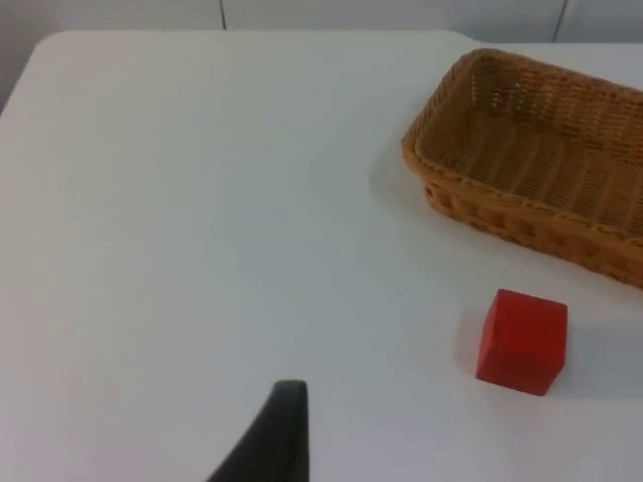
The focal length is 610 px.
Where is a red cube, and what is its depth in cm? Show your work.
Position in the image: (520, 339)
Edge pixels: (513, 388), (535, 298)
Apparent size = √((535 - 513)² + (388 - 298)²) = 93 px
Physical size ≈ 6.6 cm
Depth = focal length · physical size / apparent size = 610 · 6.6 / 93 = 43.3 cm
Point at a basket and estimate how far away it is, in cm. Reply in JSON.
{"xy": [522, 207], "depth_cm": 46.5}
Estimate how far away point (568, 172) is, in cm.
56.8
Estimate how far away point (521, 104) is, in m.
0.602
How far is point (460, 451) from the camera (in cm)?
41.2
